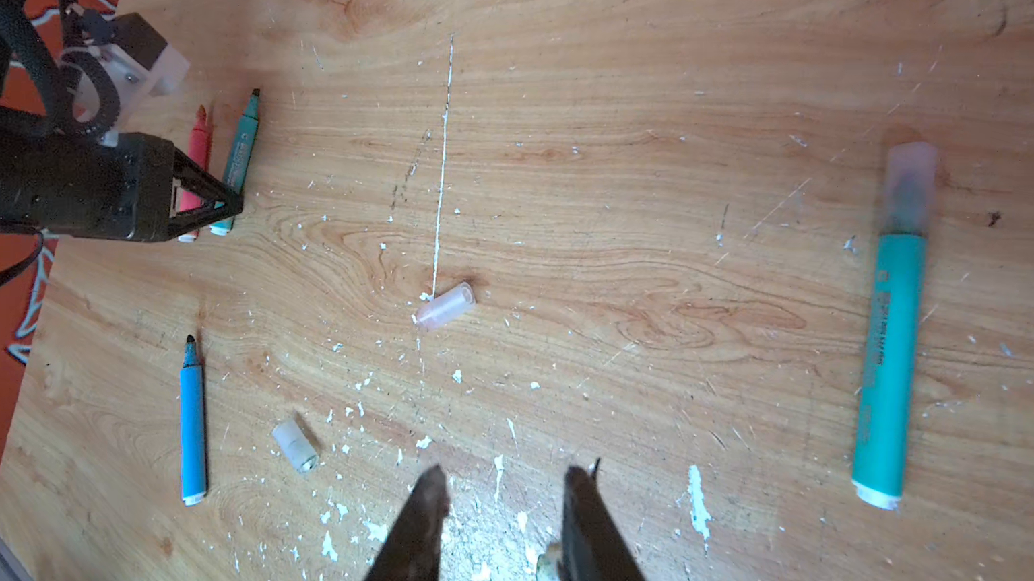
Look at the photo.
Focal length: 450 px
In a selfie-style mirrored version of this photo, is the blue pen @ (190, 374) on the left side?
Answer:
no
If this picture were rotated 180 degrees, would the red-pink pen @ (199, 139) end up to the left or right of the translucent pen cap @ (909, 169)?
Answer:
right
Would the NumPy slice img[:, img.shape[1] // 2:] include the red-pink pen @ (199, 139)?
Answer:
no
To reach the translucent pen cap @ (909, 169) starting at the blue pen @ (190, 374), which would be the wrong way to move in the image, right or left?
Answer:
left
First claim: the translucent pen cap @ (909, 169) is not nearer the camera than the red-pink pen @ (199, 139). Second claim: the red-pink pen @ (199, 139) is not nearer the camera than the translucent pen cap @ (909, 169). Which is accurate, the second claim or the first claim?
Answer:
the second claim
